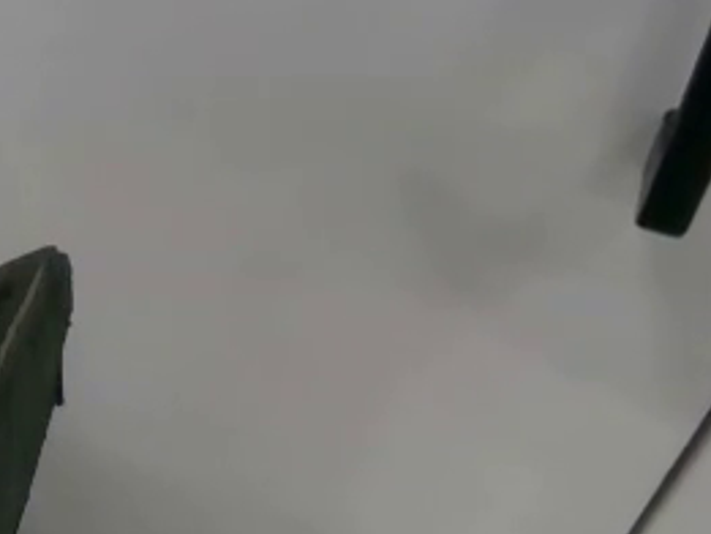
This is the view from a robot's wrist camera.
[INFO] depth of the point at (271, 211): 27.1 cm.
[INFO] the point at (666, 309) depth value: 23.8 cm.
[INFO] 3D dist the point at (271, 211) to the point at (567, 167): 9.2 cm.
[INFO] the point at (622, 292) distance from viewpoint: 24.0 cm.
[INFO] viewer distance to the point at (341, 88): 23.2 cm.
